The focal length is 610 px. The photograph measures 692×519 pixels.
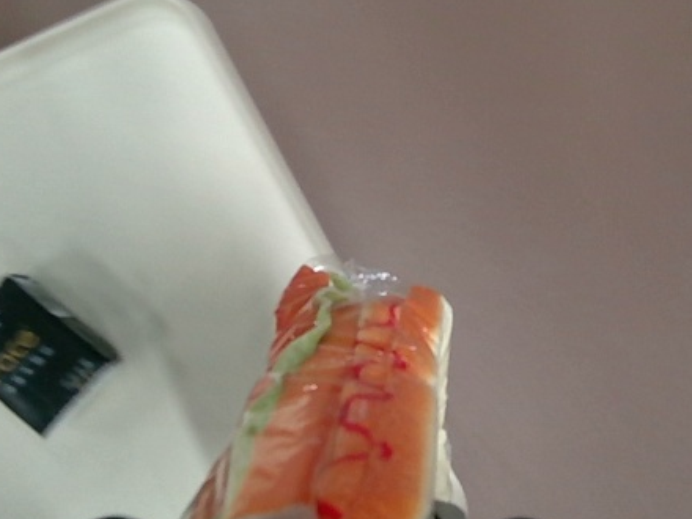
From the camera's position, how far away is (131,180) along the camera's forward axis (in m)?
0.377

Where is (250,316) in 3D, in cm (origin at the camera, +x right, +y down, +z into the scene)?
(-5.8, 3.5, 37.6)

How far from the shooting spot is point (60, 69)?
37.7 cm

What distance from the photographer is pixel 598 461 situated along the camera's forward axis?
1.289 ft

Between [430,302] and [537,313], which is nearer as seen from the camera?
[430,302]

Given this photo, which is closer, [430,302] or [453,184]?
[430,302]

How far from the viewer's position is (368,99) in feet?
1.306

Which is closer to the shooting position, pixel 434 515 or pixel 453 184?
pixel 434 515

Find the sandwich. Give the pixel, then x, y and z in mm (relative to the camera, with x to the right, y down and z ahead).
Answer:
(332, 450), at (-2, 31, 99)

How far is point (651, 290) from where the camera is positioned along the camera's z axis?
0.405m

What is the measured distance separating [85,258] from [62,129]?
0.079m

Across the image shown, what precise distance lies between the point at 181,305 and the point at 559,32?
0.313 metres

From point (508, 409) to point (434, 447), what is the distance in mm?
304

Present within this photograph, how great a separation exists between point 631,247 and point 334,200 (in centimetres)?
20.7

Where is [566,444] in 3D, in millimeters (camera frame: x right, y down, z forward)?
(147, 123, 392)

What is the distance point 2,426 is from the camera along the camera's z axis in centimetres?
36.1

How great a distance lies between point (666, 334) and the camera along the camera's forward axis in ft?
1.324

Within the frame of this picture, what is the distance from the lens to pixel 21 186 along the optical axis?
37.1 centimetres
